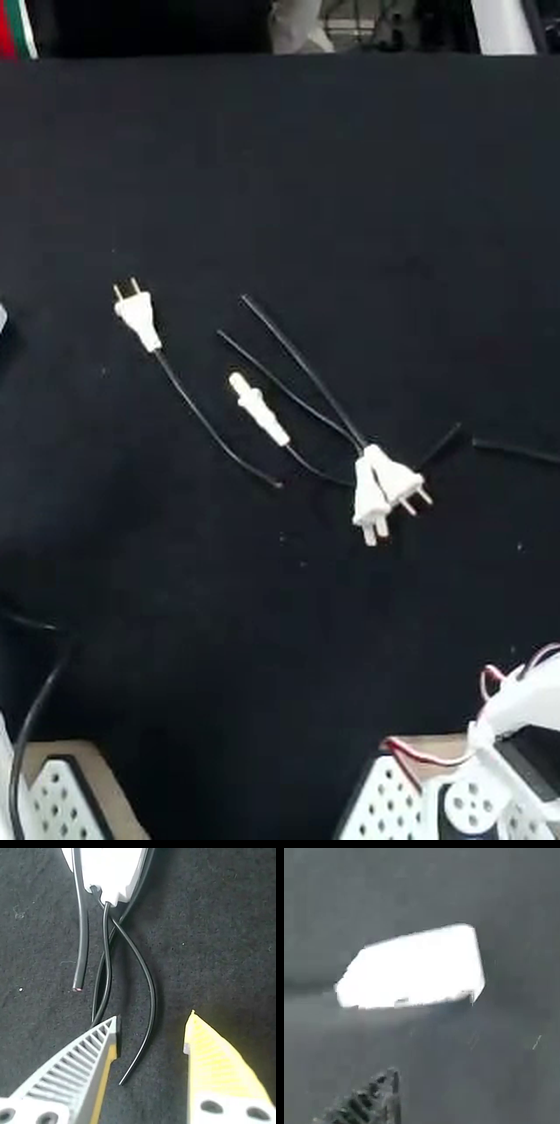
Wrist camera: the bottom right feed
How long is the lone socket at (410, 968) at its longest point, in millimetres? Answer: 61
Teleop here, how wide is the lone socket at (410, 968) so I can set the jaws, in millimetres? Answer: 32
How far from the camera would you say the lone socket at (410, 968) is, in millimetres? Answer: 178
